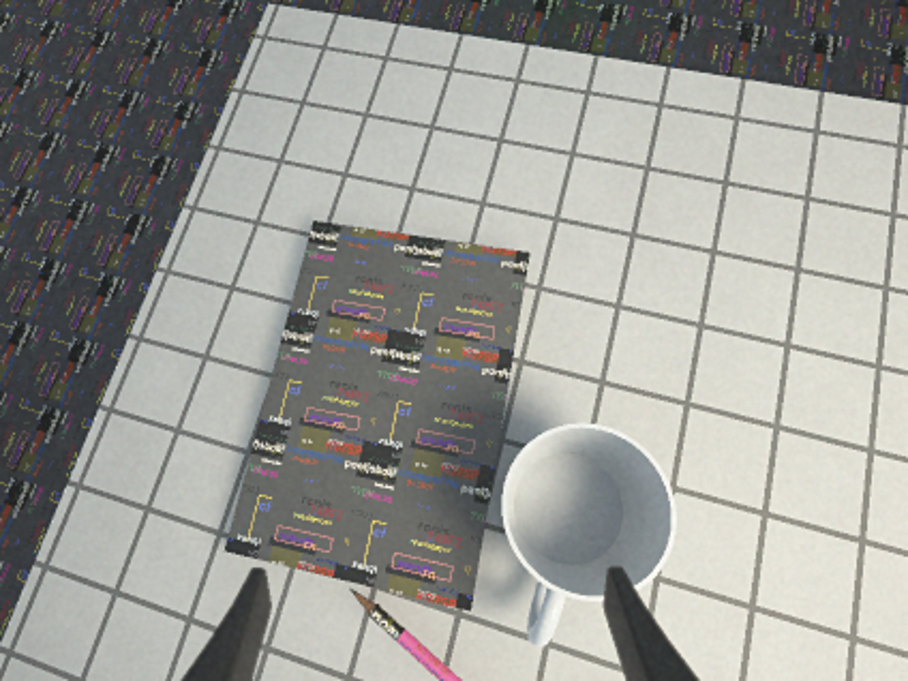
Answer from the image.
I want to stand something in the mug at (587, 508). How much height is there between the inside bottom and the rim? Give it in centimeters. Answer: 8
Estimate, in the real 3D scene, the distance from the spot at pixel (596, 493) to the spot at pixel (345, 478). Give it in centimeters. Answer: 16
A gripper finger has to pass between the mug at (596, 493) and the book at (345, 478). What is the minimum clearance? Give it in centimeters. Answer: 1
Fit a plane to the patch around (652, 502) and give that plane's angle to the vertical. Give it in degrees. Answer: 4
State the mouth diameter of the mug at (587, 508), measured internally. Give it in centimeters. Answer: 8
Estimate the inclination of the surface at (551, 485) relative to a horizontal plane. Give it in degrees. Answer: 0
